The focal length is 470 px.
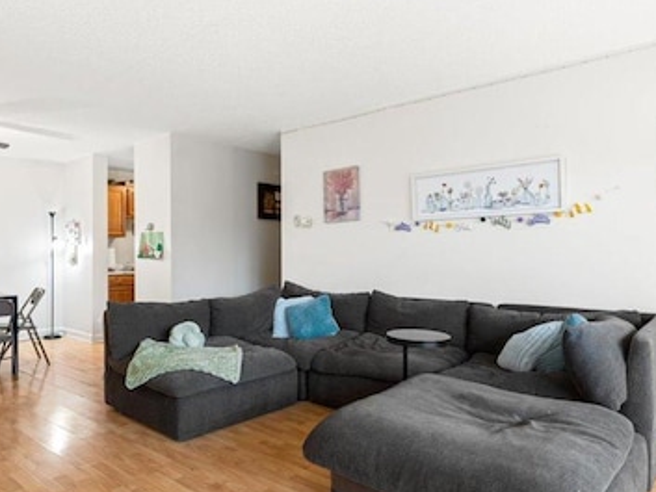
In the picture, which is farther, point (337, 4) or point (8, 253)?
point (8, 253)

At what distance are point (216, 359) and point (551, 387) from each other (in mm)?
2079

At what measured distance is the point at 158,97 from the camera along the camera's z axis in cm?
404

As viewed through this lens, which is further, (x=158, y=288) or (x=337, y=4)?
(x=158, y=288)

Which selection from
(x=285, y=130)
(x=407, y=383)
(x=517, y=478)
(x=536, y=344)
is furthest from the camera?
(x=285, y=130)

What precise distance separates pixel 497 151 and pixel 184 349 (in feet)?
9.48

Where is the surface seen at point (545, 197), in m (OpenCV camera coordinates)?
(1.63, -0.36, 3.67)

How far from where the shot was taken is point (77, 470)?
8.00 feet

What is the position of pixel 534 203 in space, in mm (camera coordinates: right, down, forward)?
(1565, -321, 3715)

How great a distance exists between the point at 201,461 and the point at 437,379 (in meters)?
1.41

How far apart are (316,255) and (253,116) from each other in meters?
1.59

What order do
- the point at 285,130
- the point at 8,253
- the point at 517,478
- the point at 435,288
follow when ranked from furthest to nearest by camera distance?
the point at 8,253 > the point at 285,130 > the point at 435,288 > the point at 517,478

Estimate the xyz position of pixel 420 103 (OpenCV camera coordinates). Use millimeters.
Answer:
(825, -1294, 4352)

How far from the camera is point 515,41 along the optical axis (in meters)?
3.17

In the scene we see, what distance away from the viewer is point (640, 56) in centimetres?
332

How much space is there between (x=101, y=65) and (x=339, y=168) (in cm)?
241

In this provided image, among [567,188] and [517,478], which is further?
[567,188]

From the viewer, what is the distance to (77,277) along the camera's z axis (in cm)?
653

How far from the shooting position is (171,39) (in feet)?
9.68

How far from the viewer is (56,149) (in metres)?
5.87

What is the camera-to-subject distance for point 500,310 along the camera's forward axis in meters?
3.60

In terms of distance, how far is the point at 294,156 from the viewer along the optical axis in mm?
5278

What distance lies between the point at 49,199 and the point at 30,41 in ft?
14.7
